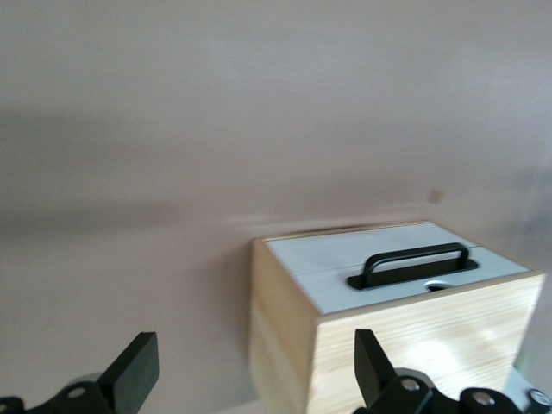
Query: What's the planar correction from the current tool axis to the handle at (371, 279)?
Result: 117 mm to the right, then 37 mm down.
